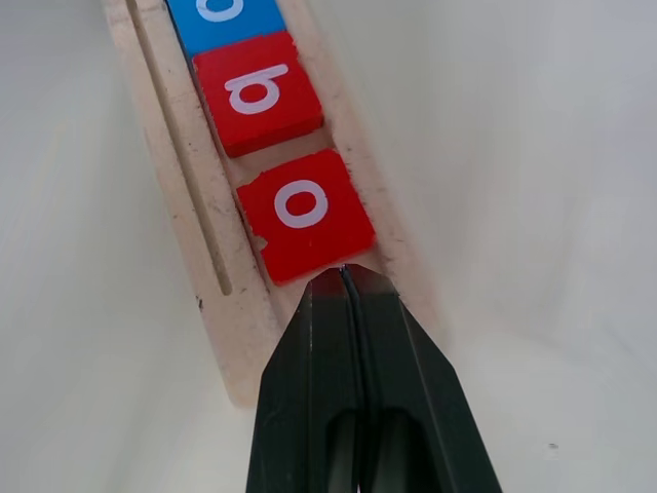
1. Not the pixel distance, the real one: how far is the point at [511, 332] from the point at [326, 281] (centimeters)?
About 6.0 centimeters apart.
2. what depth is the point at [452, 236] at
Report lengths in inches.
I'd estimate 4.9 inches.
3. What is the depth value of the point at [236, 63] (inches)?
Approximately 4.6 inches.
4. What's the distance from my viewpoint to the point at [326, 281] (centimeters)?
9.4 centimeters or so.
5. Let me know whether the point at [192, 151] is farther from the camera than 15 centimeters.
No.
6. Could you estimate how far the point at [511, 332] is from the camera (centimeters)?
Looks like 11.7 centimeters.
